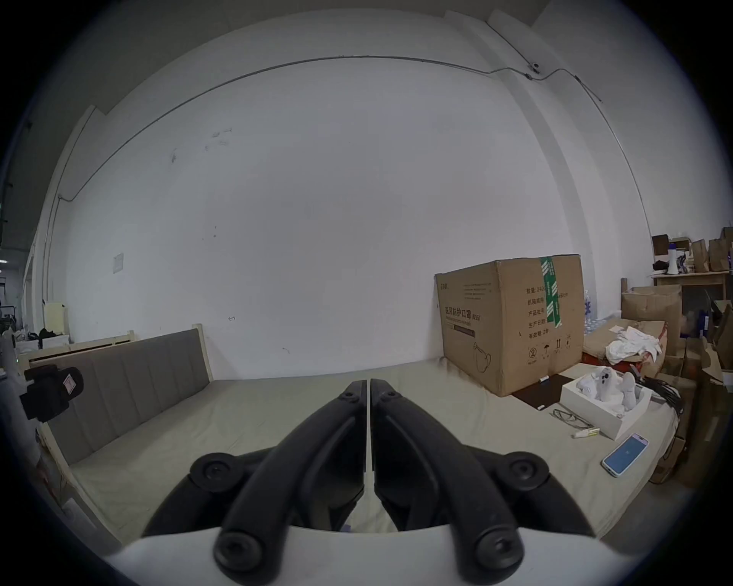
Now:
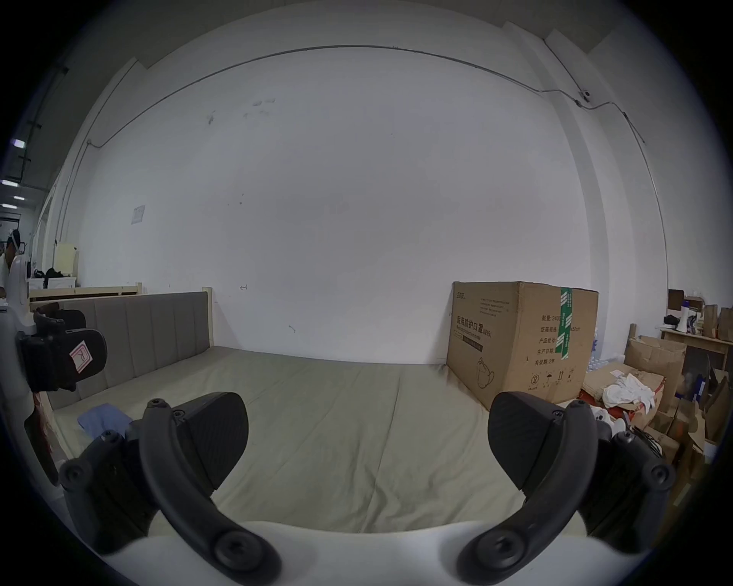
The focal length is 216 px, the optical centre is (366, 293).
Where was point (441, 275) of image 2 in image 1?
[421, 270]
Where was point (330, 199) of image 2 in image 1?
[300, 216]
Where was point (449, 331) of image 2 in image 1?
[440, 323]
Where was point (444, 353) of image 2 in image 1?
[439, 346]
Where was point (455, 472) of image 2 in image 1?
hidden
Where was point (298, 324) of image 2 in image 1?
[291, 345]
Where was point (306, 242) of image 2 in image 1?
[284, 262]
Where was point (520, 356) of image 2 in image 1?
[512, 333]
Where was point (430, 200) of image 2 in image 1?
[397, 200]
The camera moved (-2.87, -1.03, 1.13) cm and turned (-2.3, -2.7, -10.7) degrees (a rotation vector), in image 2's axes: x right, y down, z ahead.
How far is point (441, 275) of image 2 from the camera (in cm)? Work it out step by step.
Match in image 1: (421, 270)
Lens distortion: small
Corrected for the turn = (421, 270) rotated by (2.3, 2.7, 10.7) degrees = (436, 273)
Shift in x = 436 - 441 = -5 px, too small to triangulate
Depth ~ 119.5 cm
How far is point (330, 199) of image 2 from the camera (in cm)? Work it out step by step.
Match in image 1: (300, 216)
Lens distortion: small
Corrected for the turn = (300, 216) rotated by (2.3, 2.7, 10.7) degrees = (326, 197)
Shift in x = 326 - 330 = -4 px, too small to triangulate
Depth ~ 117.8 cm
